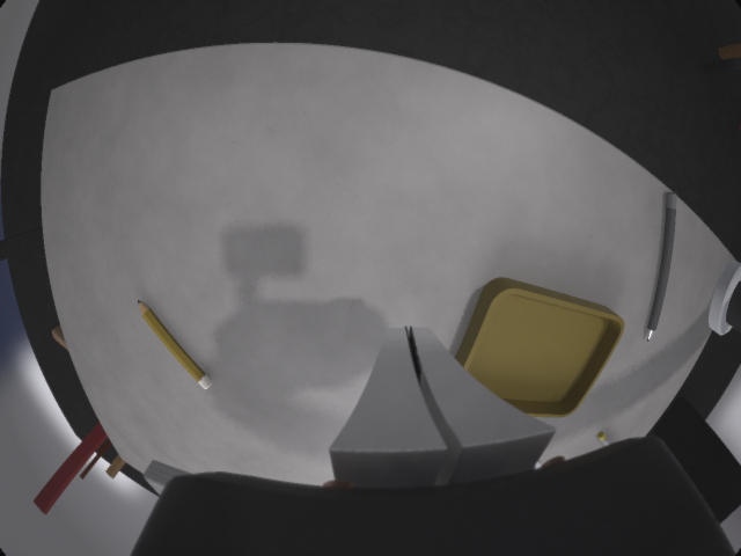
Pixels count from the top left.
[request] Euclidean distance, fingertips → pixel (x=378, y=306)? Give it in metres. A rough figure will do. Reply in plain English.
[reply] 0.07 m away.
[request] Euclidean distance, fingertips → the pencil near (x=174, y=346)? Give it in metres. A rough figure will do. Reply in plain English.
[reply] 0.20 m away.
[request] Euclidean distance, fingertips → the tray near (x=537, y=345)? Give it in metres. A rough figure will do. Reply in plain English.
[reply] 0.13 m away.
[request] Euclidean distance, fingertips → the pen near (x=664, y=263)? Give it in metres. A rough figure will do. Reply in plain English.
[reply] 0.23 m away.
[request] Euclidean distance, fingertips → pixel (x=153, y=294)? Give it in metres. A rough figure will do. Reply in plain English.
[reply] 0.21 m away.
